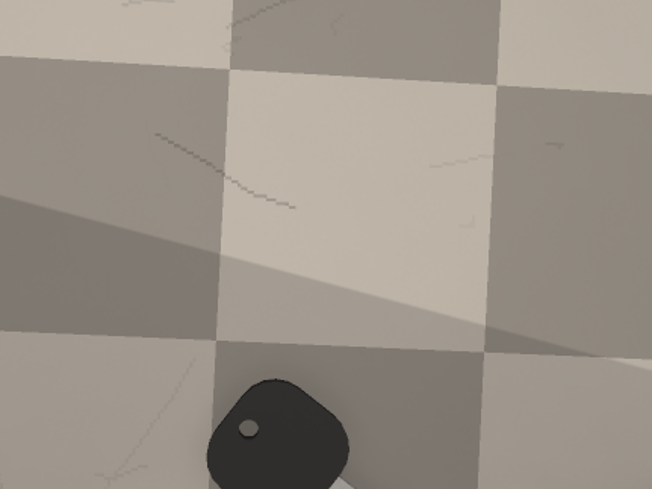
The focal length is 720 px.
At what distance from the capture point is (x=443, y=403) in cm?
15.0

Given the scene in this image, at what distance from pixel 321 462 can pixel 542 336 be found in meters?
0.05

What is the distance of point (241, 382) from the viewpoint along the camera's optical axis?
0.15 meters

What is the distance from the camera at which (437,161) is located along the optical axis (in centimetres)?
15.0

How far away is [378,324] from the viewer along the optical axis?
149mm

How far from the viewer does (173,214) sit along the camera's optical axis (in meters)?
0.14

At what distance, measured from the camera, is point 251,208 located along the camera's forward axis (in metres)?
0.15

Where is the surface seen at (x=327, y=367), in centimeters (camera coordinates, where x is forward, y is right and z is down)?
(14.8, 0.0, 2.5)

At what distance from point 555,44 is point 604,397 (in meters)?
0.07

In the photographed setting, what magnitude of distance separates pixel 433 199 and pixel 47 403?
0.09 meters

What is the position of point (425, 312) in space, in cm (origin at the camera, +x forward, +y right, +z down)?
(15.0, 2.1, 1.4)

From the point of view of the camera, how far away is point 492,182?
151mm

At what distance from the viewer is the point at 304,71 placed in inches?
5.82

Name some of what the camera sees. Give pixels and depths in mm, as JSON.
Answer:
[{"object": "key", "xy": [285, 456], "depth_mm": 144}]
